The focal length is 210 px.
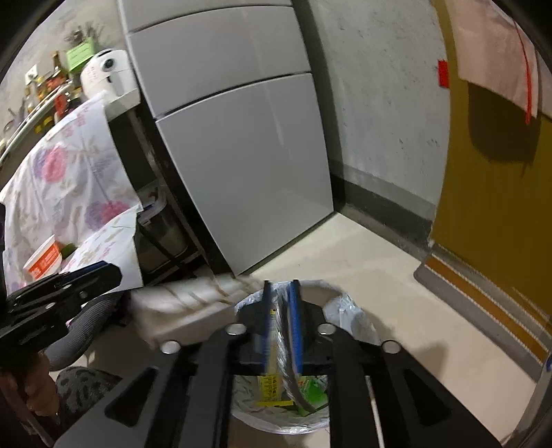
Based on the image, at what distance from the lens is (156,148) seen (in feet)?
1.817

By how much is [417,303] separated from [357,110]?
661 mm

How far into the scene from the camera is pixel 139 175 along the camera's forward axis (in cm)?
62.3

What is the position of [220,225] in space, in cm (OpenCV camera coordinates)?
(-17.3, -3.0, 63.1)

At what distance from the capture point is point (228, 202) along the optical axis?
0.610 metres

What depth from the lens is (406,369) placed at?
0.050 meters

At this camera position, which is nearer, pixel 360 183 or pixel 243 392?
pixel 243 392

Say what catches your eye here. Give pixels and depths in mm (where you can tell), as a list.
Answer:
- bin [352,317]: 315 mm
- orange-labelled cup [45,258]
- clear wrapper [278,331]

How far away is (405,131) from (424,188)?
0.191 m

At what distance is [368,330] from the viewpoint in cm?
28.6

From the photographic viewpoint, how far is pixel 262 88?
48.9 centimetres

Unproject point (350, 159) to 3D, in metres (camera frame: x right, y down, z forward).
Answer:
(0.287, -0.304, 0.775)

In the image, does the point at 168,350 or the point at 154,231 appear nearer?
the point at 168,350

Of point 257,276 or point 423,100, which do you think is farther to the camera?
point 257,276

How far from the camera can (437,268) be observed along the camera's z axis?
57.6 cm

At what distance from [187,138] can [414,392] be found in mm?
571

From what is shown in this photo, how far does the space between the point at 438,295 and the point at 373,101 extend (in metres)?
0.653

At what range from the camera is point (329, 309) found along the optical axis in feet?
1.177
